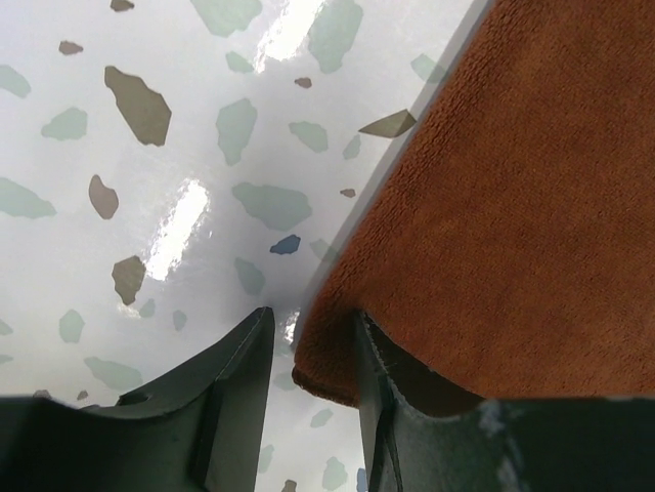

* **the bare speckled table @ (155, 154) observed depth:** 127 millimeters
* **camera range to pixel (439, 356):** 159 millimeters
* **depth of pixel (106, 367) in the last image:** 151 millimeters
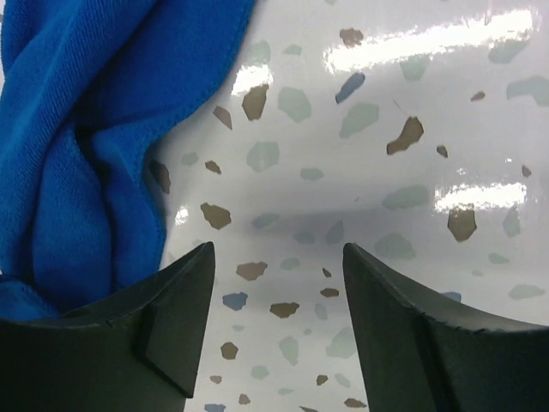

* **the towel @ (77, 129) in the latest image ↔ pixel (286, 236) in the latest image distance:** 126 millimeters
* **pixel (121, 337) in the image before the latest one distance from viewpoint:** 148 millimeters
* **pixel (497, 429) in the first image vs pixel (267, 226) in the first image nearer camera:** pixel (497, 429) in the first image
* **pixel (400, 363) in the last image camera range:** 81 millimeters
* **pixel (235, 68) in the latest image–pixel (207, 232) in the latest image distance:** 93 millimeters
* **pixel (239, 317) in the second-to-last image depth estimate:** 151 millimeters
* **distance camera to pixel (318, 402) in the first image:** 169 millimeters
